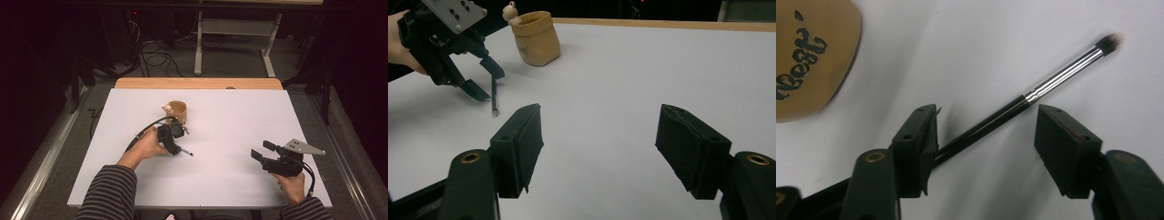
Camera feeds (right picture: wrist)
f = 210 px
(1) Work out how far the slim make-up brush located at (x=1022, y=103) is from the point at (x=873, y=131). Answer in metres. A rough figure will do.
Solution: 0.09
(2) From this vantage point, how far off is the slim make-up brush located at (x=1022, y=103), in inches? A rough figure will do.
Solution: 4
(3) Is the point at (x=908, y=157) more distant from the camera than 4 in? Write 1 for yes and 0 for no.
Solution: 0
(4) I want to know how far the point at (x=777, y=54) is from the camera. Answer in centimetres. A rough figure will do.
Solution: 8
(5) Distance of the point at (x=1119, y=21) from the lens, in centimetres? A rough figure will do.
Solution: 10
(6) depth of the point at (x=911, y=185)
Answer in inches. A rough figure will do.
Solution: 3
